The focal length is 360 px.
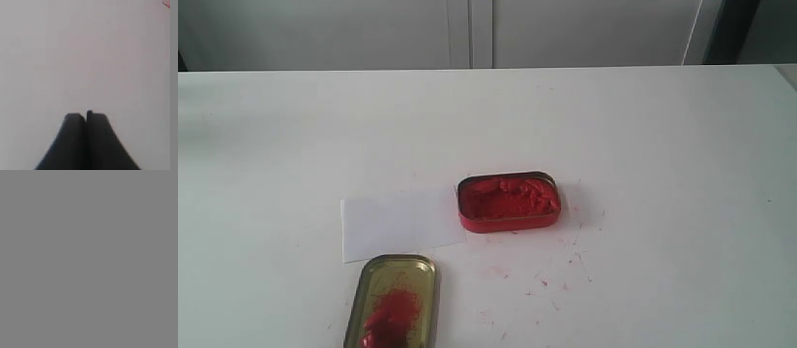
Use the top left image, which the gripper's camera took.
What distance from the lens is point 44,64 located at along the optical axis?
1.020 ft

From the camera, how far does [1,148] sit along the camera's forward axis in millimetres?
307

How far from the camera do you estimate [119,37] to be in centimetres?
32.1

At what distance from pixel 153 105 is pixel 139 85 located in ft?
0.07

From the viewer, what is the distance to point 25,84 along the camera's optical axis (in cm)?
30.9

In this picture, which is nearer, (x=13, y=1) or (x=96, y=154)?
(x=96, y=154)

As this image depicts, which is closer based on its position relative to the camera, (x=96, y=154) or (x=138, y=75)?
(x=96, y=154)

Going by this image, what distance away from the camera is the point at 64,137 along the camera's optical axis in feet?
0.33

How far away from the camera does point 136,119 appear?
325 millimetres

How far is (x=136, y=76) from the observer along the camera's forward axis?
1.063ft

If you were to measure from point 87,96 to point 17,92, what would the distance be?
5.9cm

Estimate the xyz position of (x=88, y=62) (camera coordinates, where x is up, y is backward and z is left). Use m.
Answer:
(0.019, -0.317, -0.003)

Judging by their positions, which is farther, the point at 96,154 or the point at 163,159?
the point at 163,159

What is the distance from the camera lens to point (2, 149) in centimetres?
30.7

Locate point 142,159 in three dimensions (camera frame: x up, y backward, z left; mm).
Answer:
(-63, -326, -49)

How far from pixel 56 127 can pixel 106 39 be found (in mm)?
87

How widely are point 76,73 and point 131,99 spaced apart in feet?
0.18

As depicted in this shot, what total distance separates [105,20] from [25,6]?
0.233 ft

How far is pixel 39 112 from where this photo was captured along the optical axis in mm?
311

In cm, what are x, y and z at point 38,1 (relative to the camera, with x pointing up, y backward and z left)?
(7.2, -30.9, 4.0)

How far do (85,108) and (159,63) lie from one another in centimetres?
7.7
